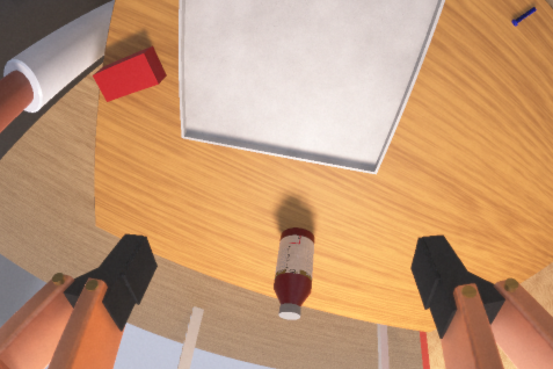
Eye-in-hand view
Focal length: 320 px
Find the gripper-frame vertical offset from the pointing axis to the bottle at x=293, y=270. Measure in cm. down 25.5 cm
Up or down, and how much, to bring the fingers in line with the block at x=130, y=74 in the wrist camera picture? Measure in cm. up 2.4 cm
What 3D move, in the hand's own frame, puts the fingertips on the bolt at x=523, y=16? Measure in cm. right 23.2 cm, up 9.5 cm, forward 21.0 cm
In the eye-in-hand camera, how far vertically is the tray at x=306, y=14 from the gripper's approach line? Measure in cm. up 7.5 cm
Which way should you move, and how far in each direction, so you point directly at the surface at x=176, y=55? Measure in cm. left 13.2 cm, up 3.9 cm
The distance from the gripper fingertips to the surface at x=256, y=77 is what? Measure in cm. 25.8 cm
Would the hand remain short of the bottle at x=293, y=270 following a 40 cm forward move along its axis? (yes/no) no
